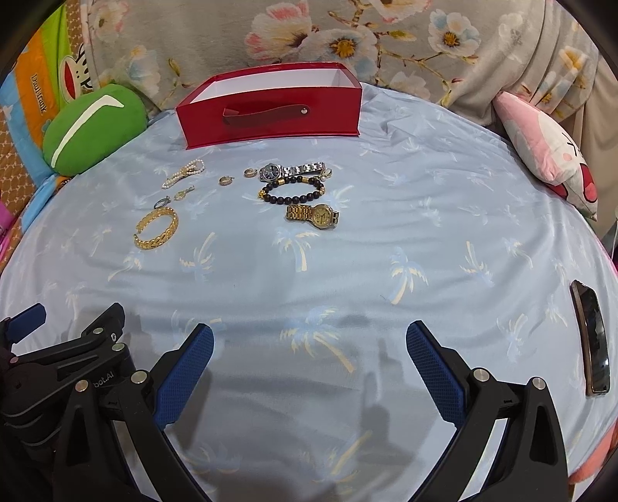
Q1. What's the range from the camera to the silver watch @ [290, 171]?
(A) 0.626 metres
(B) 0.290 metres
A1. B

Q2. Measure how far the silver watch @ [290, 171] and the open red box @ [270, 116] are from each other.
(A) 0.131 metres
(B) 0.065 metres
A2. A

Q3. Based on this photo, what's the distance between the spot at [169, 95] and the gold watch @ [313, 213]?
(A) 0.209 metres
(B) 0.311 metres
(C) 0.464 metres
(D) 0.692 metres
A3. D

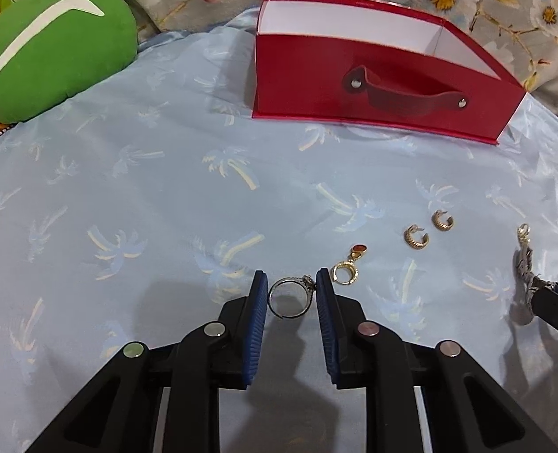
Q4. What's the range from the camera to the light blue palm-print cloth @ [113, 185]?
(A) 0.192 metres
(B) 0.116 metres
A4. A

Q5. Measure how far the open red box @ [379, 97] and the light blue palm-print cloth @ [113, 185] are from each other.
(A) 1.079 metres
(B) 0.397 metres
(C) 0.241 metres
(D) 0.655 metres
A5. C

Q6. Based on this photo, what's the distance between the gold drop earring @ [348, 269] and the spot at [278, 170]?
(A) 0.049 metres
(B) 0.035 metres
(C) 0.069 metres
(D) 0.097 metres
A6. D

